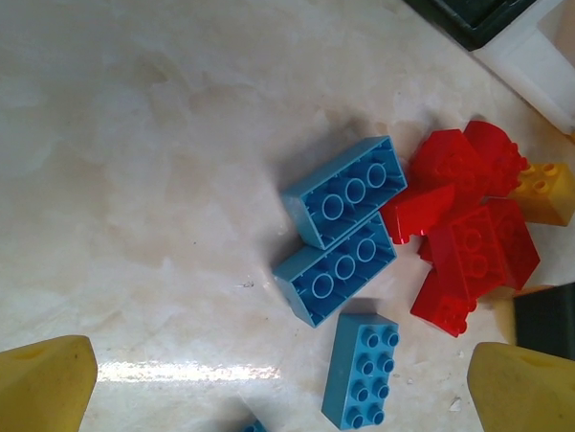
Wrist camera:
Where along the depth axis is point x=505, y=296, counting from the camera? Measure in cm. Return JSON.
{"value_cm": 31}
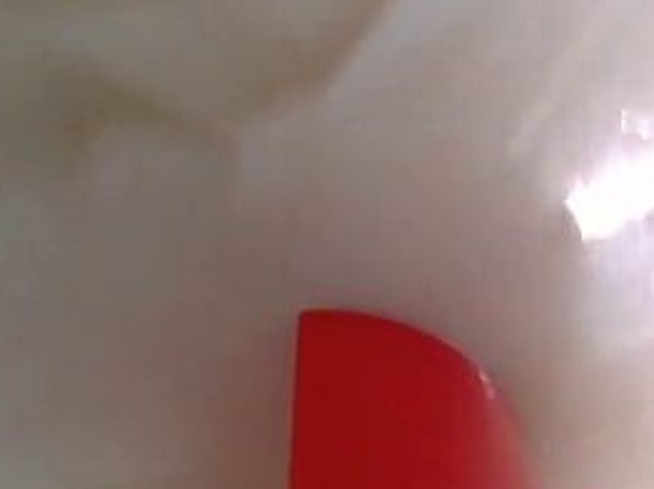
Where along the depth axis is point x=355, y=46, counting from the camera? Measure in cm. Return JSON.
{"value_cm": 7}
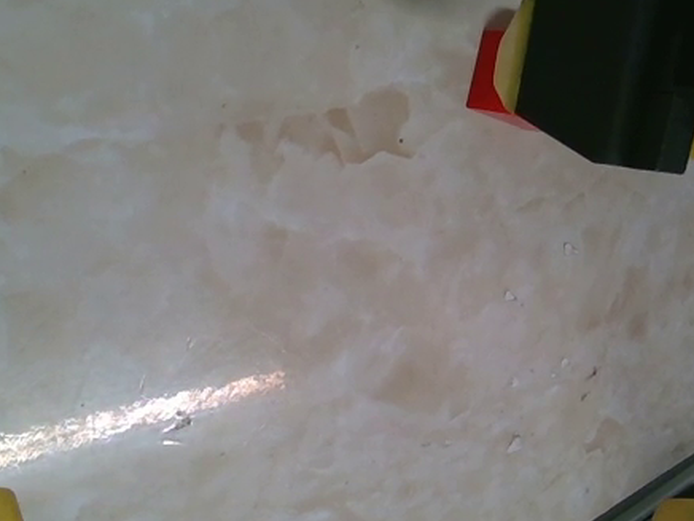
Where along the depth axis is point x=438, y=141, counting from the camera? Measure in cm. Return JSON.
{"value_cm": 26}
